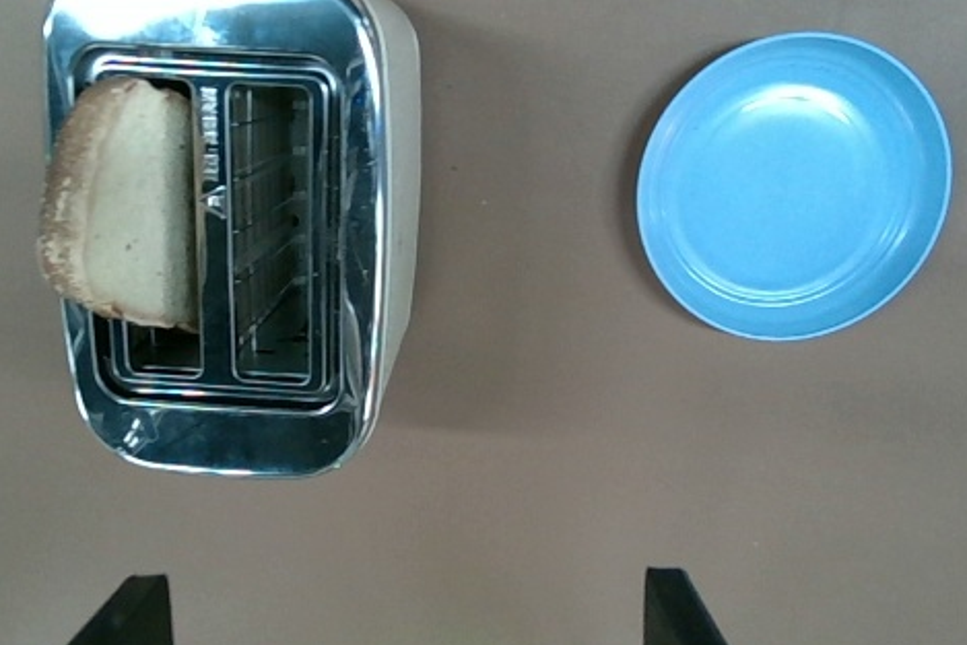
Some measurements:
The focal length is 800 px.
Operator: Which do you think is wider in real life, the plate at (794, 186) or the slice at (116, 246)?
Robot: The plate
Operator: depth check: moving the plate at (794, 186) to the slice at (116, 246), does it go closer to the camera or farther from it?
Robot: Closer
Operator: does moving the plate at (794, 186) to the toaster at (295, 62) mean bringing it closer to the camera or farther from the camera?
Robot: Closer
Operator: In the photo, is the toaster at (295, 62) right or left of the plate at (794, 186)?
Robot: Left
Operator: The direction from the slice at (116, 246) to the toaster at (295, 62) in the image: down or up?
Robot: Up
